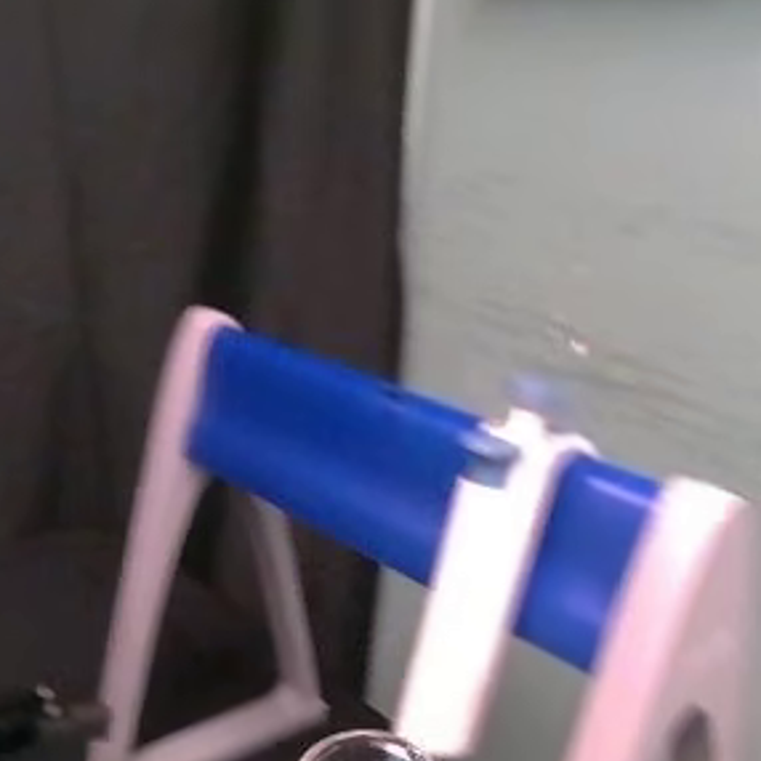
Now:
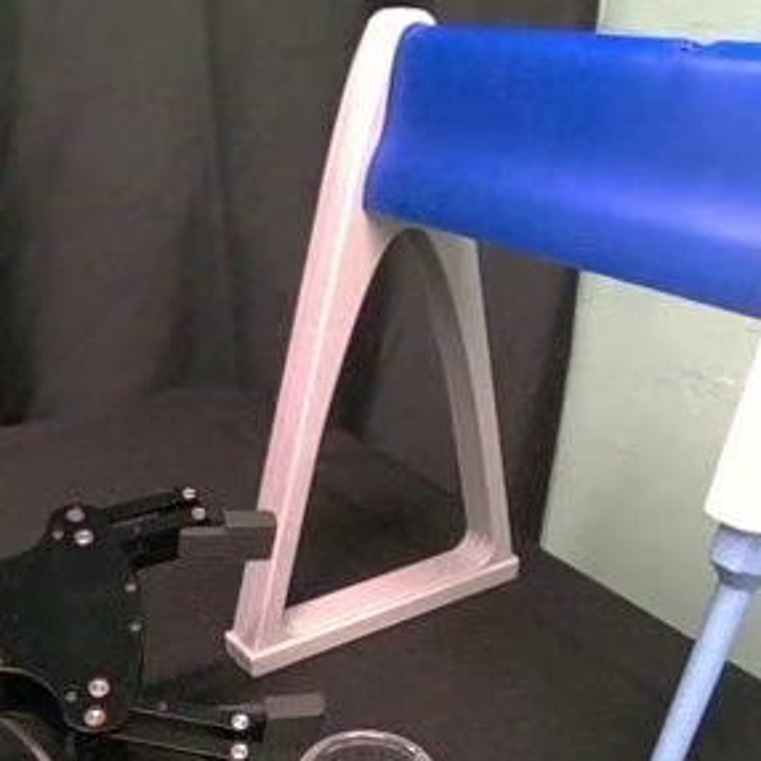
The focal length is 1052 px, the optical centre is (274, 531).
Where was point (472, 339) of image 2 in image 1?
[276, 540]
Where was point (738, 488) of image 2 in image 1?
[411, 722]
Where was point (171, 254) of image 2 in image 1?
[39, 420]
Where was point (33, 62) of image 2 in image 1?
out of view
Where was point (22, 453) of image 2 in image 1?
out of view
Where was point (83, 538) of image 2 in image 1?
out of view
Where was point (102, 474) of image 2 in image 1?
out of view
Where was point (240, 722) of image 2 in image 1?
out of view
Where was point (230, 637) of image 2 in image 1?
out of view
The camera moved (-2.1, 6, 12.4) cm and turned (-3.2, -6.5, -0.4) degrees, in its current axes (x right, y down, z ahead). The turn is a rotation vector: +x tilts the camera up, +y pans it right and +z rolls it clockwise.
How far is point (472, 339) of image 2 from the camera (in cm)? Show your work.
Match in image 1: (276, 540)
Lens distortion: small
Corrected for the turn = (276, 540) rotated by (3.2, 6.5, 0.4) degrees = (396, 481)
Parallax in y = 481 - 339 = 142 px
Pixels from centre = 481 - 531 = -50 px
Depth = (focal length × move down - pixels from centre × move ahead) / parallax = (1052 × 6 - (-50) × 12.4) / 142 = (6312 - (-620)) / 142 = 6932 / 142 = 48.8 cm
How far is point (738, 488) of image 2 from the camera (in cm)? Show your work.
Match in image 1: (411, 722)
Lens distortion: small
Corrected for the turn = (411, 722) rotated by (3.2, 6.5, 0.4) degrees = (532, 667)
Parallax in x = 532 - 738 = -206 px
Pixels from centre = 532 - 274 = 258 px
Depth = (focal length × move right - pixels from centre × move ahead) / parallax = (1052 × (-2.1) - 258 × 12.4) / (-206) = (-2209.2 - 3199.2) / (-206) = -5408.4 / (-206) = 26.3 cm
